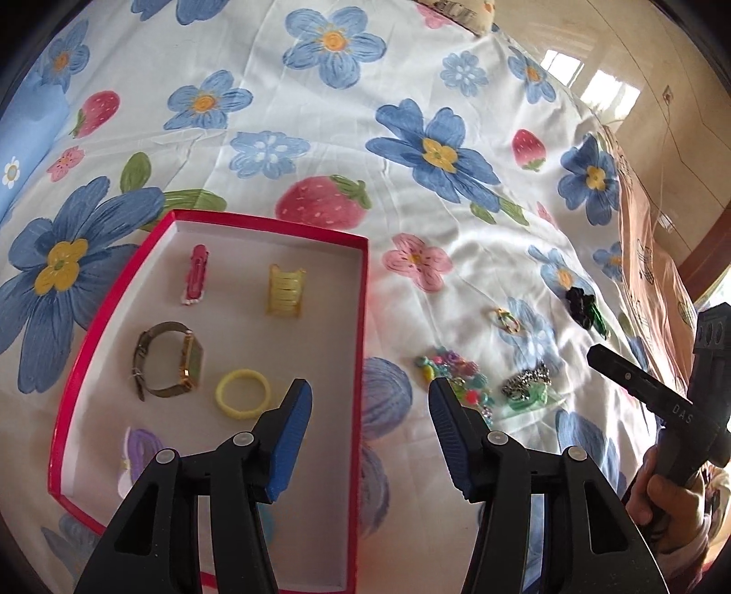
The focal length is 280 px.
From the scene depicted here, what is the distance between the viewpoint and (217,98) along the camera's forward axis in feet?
0.980

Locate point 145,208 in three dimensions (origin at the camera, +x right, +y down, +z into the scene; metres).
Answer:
(-0.254, -0.118, 0.226)

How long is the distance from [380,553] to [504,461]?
0.129 meters

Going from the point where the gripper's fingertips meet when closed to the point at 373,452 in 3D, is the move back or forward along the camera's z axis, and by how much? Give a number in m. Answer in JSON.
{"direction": "forward", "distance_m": 0.043}

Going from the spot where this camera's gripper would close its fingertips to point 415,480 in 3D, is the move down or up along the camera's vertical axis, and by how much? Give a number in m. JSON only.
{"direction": "down", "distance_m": 0.079}

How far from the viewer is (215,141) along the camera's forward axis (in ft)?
0.961

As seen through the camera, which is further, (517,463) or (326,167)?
(326,167)

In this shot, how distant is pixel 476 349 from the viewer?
0.257 metres

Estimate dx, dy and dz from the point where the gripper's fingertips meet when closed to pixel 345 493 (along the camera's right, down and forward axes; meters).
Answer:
(-0.016, 0.079, 0.020)

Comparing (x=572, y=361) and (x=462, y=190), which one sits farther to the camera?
(x=462, y=190)

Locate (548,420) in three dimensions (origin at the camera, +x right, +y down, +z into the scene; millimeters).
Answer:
(176, 106, 224)

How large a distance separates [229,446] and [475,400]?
0.197 metres

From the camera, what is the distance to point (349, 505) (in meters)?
0.134

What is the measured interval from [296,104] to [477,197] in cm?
35.3

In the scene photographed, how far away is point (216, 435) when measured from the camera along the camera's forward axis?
6.03 inches

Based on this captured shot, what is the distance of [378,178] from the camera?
0.366 m

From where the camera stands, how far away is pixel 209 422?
156mm

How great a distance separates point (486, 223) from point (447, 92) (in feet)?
1.005

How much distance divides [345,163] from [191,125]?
254 millimetres

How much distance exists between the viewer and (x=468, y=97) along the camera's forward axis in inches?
17.02

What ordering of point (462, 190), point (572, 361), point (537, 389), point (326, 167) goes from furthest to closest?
point (462, 190) > point (326, 167) > point (572, 361) > point (537, 389)

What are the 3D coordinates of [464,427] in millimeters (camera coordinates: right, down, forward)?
(30, 36, 81)

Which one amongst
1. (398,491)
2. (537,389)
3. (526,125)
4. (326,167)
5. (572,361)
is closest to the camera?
(398,491)

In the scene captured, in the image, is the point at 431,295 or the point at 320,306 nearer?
the point at 320,306

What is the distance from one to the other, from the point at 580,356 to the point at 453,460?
1.145 feet

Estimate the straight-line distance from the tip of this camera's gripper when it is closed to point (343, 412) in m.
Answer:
0.067

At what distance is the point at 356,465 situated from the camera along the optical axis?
0.145m
